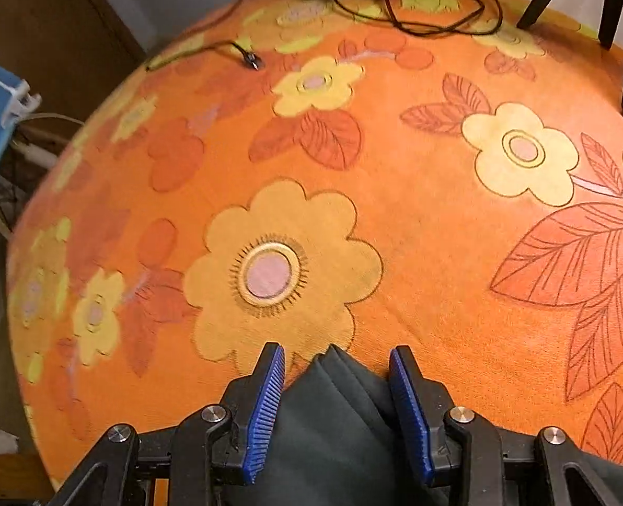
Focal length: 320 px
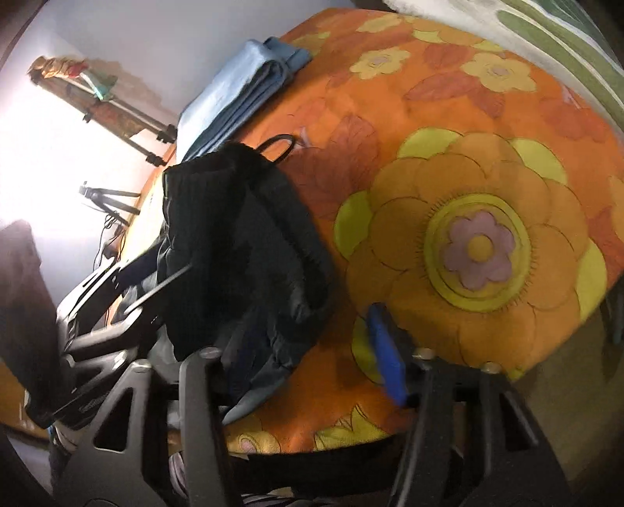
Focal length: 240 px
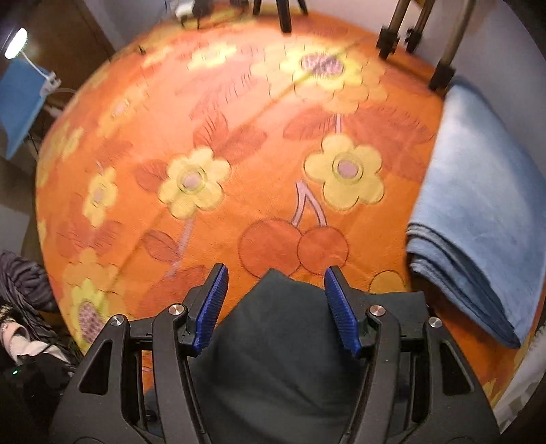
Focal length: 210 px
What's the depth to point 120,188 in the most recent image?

0.177 meters

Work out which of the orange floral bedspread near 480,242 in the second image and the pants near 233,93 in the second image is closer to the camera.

The orange floral bedspread

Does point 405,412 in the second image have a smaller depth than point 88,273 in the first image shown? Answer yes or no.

Yes

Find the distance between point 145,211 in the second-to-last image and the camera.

0.450 meters

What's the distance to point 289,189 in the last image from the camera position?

0.158 meters

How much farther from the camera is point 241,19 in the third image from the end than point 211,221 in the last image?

0.150 meters

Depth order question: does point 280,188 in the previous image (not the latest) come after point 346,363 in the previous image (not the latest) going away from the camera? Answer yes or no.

Yes

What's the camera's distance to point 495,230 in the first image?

0.132 meters

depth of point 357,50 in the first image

0.211 meters

